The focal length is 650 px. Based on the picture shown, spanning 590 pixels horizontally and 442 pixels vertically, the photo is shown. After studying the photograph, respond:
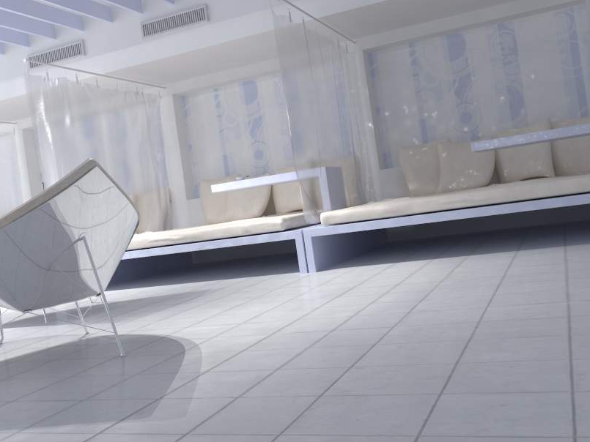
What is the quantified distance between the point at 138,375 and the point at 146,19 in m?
4.67

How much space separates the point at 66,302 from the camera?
266cm

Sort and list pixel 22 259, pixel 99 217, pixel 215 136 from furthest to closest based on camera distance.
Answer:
pixel 215 136
pixel 99 217
pixel 22 259

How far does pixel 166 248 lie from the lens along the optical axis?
4894 millimetres

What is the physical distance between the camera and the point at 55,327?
11.6 ft

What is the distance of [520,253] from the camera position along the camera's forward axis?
3883mm

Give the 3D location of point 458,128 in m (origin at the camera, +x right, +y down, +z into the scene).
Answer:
(1.56, -0.89, 6.18)

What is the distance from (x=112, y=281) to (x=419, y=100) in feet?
11.0

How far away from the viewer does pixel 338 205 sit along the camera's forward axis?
514cm

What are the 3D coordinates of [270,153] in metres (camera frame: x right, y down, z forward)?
(-0.27, -0.73, 6.94)

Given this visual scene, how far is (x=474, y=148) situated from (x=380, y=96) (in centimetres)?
188

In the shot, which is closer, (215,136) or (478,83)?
(478,83)

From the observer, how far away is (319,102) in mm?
5099

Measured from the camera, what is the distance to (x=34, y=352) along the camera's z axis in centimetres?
282

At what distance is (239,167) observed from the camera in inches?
279

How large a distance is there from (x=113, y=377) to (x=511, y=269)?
2.05 metres

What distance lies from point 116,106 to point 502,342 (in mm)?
5254

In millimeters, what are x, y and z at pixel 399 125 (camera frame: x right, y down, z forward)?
(1034, -945, 6391)

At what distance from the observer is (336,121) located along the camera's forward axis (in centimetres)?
549

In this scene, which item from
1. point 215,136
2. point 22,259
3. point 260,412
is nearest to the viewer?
point 260,412

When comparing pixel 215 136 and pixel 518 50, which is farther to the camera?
pixel 215 136

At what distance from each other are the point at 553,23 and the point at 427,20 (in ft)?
3.65

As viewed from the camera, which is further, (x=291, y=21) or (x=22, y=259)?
(x=291, y=21)
